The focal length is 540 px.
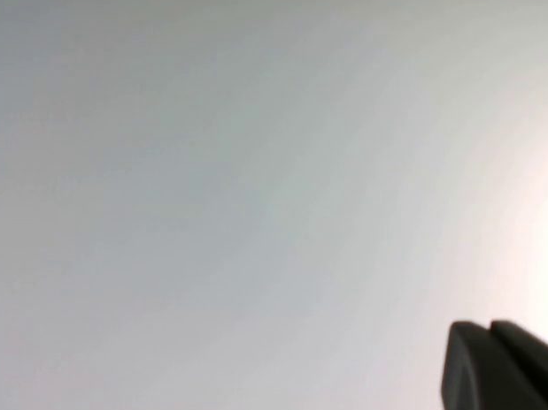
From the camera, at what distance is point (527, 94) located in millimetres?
469

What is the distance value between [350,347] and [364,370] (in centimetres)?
2.4

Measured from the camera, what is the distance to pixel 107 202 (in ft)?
1.318

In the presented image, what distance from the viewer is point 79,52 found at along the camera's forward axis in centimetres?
39.1

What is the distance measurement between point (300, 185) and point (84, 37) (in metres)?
0.194

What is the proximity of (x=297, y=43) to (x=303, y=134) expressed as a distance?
7.1cm

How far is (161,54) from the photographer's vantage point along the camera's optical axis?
40.4 cm

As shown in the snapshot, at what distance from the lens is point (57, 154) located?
1.287 feet

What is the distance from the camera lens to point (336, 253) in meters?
0.443

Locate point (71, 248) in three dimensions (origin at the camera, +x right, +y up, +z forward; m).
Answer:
(-0.150, -0.033, 0.399)

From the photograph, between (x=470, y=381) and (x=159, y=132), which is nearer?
(x=470, y=381)

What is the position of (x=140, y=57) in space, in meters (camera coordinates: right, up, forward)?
(-0.099, 0.109, 0.400)

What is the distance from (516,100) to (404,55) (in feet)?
0.356

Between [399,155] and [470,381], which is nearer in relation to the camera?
[470,381]

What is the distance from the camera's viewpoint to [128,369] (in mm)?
411

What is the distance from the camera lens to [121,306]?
0.408m

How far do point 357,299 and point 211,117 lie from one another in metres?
0.191

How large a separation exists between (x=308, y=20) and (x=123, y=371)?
30.9cm

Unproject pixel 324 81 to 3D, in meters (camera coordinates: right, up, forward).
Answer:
(0.040, 0.099, 0.434)

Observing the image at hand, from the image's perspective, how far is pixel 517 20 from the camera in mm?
465
